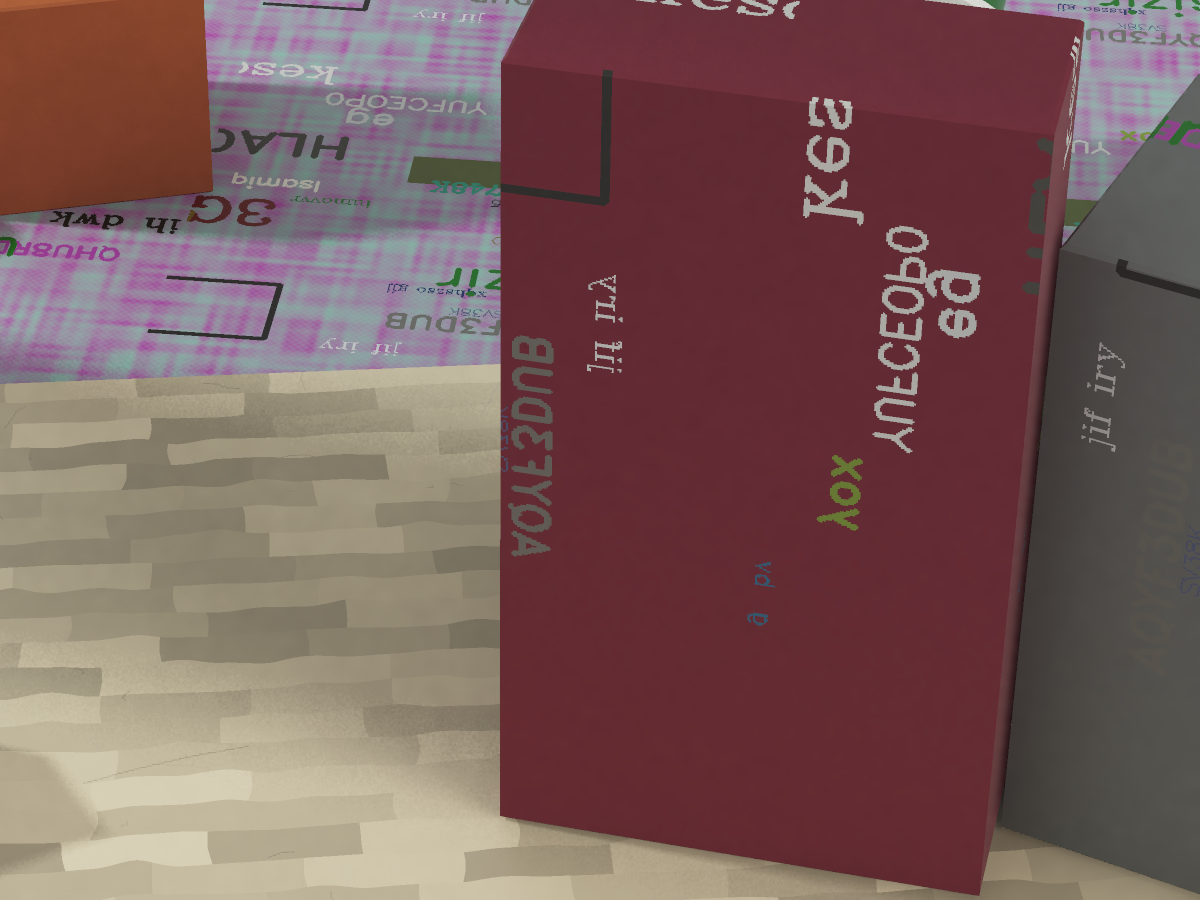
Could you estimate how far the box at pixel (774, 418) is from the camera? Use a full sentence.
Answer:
The z-distance from the camera to the box at pixel (774, 418) is 65.3 cm.
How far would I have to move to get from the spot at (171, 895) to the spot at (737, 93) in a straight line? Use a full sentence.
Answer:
Between the spot at (171, 895) and the spot at (737, 93), the distance is 19.1 cm.
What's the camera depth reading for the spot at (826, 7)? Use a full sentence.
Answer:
The spot at (826, 7) sits 64.1 cm from the camera.
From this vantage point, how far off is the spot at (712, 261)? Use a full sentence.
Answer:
The range from the camera to the spot at (712, 261) is 63.8 cm.
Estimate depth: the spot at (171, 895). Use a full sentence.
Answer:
Along the camera's viewing axis, the spot at (171, 895) is 70.1 cm out.
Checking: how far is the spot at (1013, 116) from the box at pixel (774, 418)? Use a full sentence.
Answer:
The distance from the spot at (1013, 116) to the box at pixel (774, 418) is 7.3 cm.
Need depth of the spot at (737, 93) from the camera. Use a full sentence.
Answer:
Judging by eye, the spot at (737, 93) is 61.8 cm from the camera.
